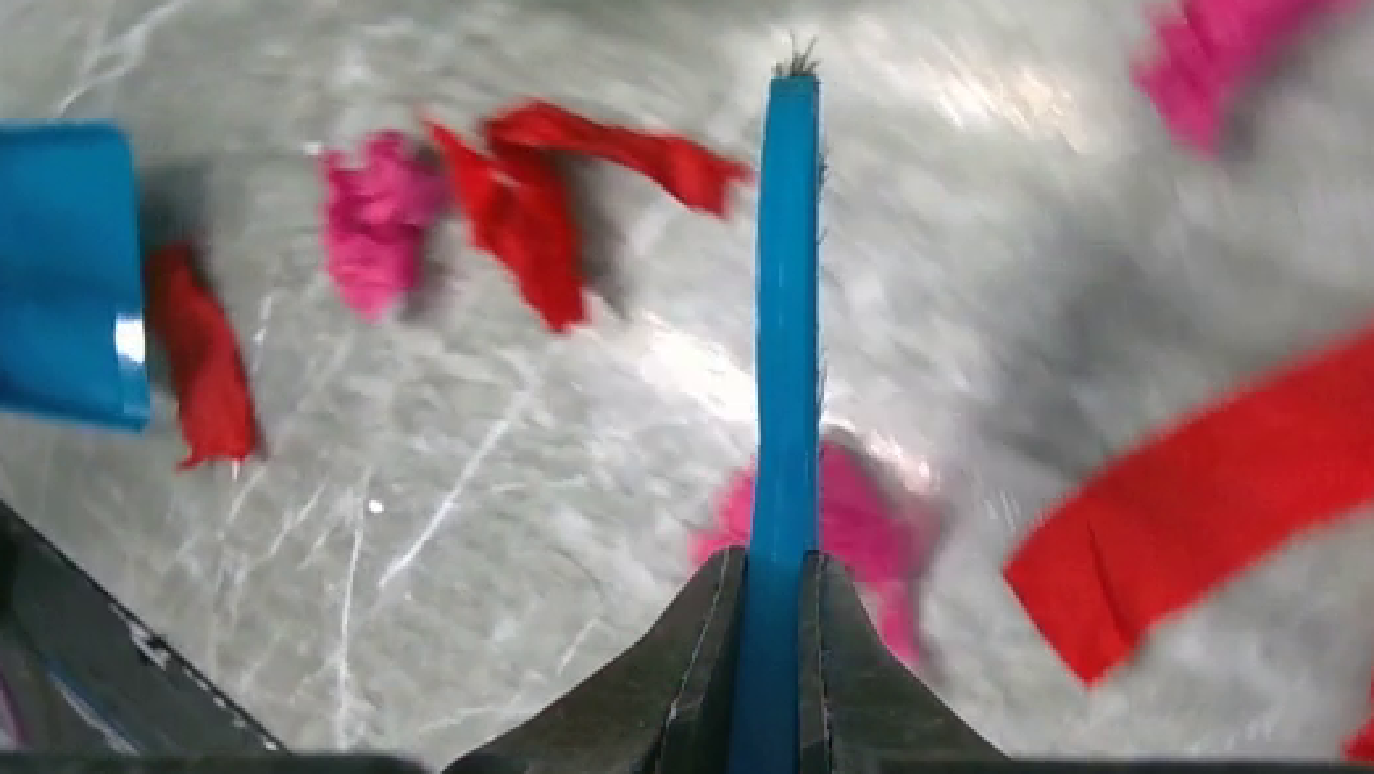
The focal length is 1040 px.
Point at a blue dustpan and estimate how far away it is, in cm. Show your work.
Position in the image: (46, 256)
Opposite edges: (50, 125), (50, 417)
Span in pixels = 417 - 125 = 292 px
Physical span ~ 12.1 cm
Depth = focal length * physical span / span in pixels = 1040 * 12.1 / 292 = 43.1 cm
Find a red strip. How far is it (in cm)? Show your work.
Position in the image: (1333, 435)
Opposite edges: (1183, 424), (1261, 555)
Span in pixels = sqrt((1261 - 1183)**2 + (555 - 424)**2) = 152 px
Physical span ~ 3.8 cm
Depth = focal length * physical span / span in pixels = 1040 * 3.8 / 152 = 26.0 cm
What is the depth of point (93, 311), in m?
0.43
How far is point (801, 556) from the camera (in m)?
0.14
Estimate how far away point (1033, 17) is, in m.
0.27
